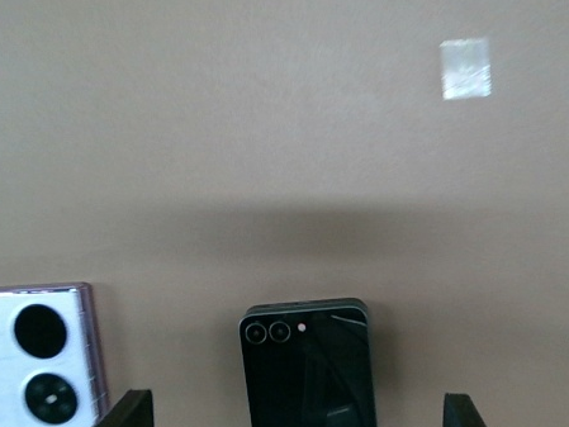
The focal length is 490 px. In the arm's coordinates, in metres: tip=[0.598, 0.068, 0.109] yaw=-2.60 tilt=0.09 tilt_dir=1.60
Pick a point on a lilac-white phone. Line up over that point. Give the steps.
Lilac-white phone: at (25, 361)
Where the gripper would land: (320, 301)
Error right in the image ≈ -0.167 m
Error up in the image ≈ -0.034 m
Image right, in the arm's axes = (cos(yaw), sin(yaw)) = (cos(-2.60), sin(-2.60)) = (-0.857, -0.516)
Image up, in the arm's axes = (-sin(yaw), cos(yaw)) = (0.516, -0.857)
Move = error right × image right + error up × image up = -0.167 × (-0.857, -0.516) + (-0.034) × (0.516, -0.857) = (0.126, 0.115) m
Goal = tip + move = (0.598, 0.068) + (0.126, 0.115) = (0.724, 0.183) m
Distance to move = √(0.126² + 0.115²) = 0.171 m
Lined up before moving (within 0.02 m)? 0.171 ≥ 0.02, so no
